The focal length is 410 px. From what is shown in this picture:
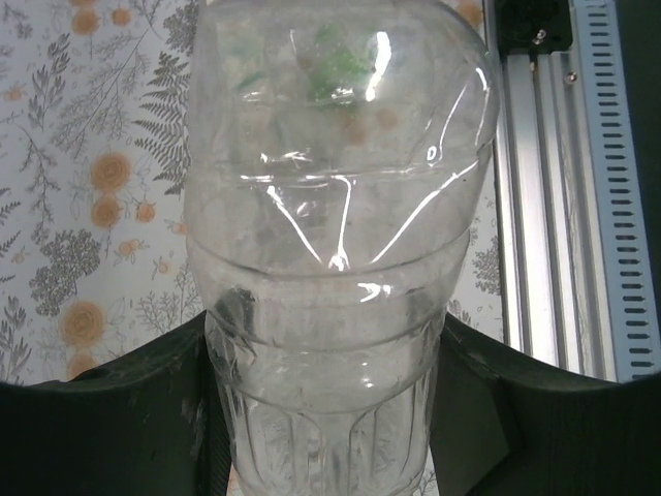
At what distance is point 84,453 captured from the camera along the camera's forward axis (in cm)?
5.8

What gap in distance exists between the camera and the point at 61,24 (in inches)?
16.88

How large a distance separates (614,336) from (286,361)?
1.221 feet

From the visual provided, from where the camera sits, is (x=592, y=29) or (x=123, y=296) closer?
(x=123, y=296)

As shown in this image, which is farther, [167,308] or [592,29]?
[592,29]

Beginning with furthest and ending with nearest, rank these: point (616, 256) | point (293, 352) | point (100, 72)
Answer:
point (100, 72) > point (616, 256) > point (293, 352)

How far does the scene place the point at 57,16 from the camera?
1.414 feet

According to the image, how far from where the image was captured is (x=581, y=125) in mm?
387

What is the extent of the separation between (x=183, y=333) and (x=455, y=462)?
7.3 centimetres

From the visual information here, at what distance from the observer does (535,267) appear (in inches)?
14.29

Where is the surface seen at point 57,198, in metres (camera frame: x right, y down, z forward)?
(-0.263, -0.049, 0.391)

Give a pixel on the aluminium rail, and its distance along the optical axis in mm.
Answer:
(547, 207), 373 mm

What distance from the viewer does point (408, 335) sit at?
0.093 meters

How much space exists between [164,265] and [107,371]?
31.6 cm

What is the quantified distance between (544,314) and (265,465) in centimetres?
33.1

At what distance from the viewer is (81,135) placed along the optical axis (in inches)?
15.87

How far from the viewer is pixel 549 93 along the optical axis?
1.295 ft

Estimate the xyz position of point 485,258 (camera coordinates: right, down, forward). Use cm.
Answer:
(14.4, 0.9, 36.6)
